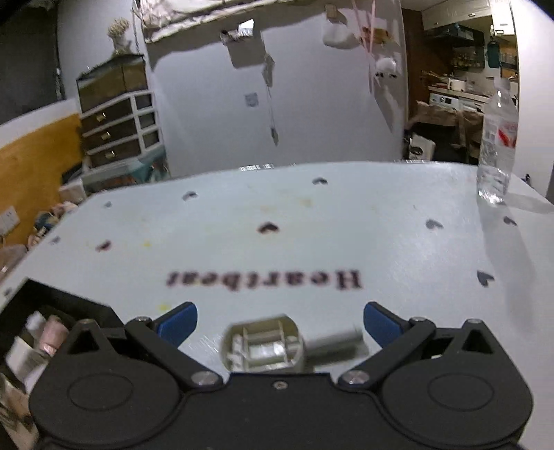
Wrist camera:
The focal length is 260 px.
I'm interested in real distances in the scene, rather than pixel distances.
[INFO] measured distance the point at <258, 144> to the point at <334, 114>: 36.5 centimeters.
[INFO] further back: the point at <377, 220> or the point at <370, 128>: The point at <370, 128>.
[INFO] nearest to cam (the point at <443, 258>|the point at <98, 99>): The point at <443, 258>.
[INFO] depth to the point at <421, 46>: 215.7 centimeters.
